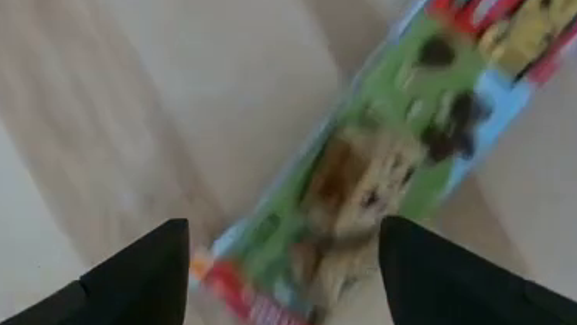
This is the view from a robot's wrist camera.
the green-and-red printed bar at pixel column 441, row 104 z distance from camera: 11 cm
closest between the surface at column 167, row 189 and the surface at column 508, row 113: the surface at column 508, row 113
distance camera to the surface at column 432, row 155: 11 cm
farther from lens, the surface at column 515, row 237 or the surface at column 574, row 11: the surface at column 515, row 237
